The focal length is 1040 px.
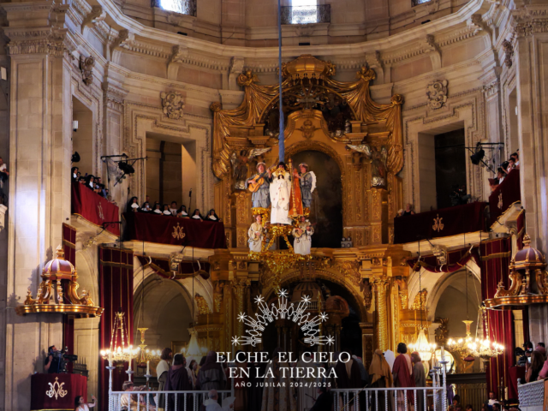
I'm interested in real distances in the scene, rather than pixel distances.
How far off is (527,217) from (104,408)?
36.3 feet

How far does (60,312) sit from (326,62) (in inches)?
477

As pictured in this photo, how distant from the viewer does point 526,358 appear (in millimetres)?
21488

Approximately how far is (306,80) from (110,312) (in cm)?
920

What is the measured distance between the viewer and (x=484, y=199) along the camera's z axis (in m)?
28.1

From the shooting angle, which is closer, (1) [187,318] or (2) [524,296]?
(2) [524,296]

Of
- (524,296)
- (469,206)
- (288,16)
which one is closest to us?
(524,296)

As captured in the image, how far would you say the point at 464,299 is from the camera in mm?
32519

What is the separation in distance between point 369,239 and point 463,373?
4.77 metres

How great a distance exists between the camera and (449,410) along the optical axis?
2434 centimetres

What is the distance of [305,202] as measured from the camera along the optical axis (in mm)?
24283

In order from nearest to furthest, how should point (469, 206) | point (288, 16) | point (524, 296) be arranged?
point (524, 296), point (469, 206), point (288, 16)

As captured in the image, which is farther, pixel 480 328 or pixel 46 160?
pixel 480 328

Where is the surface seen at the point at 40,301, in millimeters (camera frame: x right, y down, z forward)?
(-5047, 2084, 22444)

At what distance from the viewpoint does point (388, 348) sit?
2911 centimetres

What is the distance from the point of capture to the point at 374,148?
100 feet

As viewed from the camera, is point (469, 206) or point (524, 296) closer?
point (524, 296)

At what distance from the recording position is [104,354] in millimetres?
25460

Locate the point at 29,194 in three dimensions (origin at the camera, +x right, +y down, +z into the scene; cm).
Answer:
(-551, -24, 2337)

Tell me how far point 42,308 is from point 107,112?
7.52 metres

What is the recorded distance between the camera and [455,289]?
32577 mm

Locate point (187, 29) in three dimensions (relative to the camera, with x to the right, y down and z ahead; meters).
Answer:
(-2.53, -5.17, 30.57)

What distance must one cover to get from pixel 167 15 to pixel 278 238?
7.28 metres
